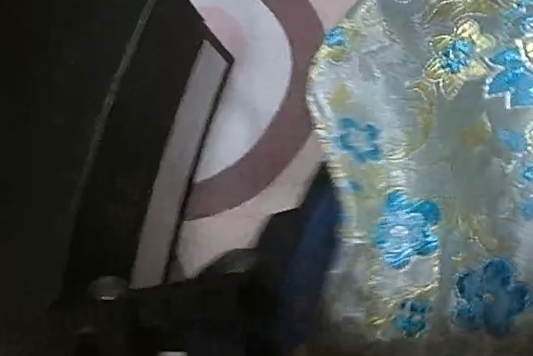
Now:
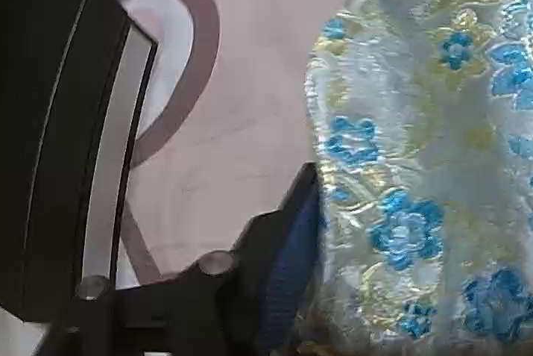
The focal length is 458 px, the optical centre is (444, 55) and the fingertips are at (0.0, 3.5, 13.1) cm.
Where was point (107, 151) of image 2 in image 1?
[164, 188]
